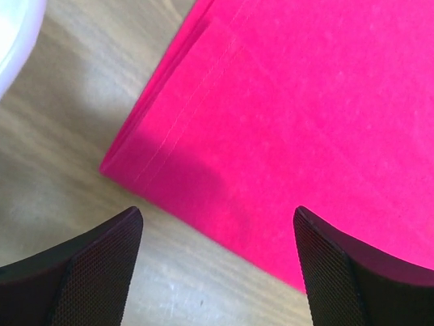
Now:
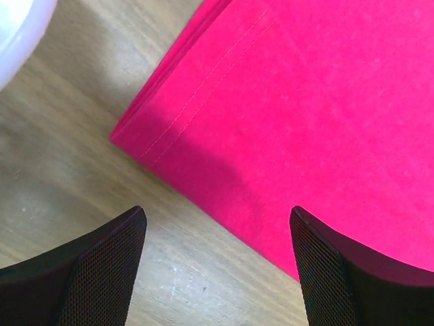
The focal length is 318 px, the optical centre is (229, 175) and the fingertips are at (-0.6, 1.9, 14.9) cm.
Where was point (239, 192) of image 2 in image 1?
[226, 207]
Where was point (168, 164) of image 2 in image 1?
[158, 187]
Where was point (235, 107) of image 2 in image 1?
[215, 128]
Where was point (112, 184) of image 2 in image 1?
[106, 212]
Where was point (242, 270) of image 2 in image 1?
[236, 281]
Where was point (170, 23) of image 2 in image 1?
[146, 57]
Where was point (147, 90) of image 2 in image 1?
[131, 120]
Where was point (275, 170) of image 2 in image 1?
[258, 183]
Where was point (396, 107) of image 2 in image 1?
[363, 114]
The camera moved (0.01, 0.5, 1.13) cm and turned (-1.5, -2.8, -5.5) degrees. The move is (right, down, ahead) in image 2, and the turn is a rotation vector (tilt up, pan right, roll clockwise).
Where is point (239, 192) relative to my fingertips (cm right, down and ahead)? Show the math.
Same point in image 1: (226, 207)
Lens distortion: small
With the camera's turn undone = (226, 207) rotated by (1.5, 2.8, 5.5) degrees = (239, 199)
Parallax in y = 199 - 192 = 7 px, too small to triangulate
Depth by eye ≈ 18.1 cm
Right of the camera = (x - centre x) × depth / focal length = (239 - 229) × 18.1 / 318 = 0.6 cm
Down from the camera = (y - centre y) × depth / focal length = (192 - 175) × 18.1 / 318 = 1.0 cm
Offset = (right, down, depth) - fingertips = (0.6, 1.0, 18.1) - (-0.6, 1.9, 14.9) = (1.2, -0.9, 3.2) cm
Would closing now pinch that exact spot? no
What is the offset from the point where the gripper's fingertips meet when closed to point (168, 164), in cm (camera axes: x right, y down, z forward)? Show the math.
Same point in image 1: (158, 187)
Lens distortion: small
With the camera's turn undone = (158, 187) rotated by (1.5, 2.8, 5.5) degrees = (174, 173)
Parallax in y = 173 - 164 = 9 px, too small to triangulate
Depth by eye ≈ 16.2 cm
Right of the camera = (x - centre x) × depth / focal length = (168 - 229) × 16.2 / 318 = -3.1 cm
Down from the camera = (y - centre y) × depth / focal length = (164 - 175) × 16.2 / 318 = -0.6 cm
Offset = (right, down, depth) - fingertips = (-3.1, -0.6, 16.2) - (-0.6, 1.9, 14.9) = (-2.5, -2.5, 1.3) cm
Would closing now pinch that exact spot? no
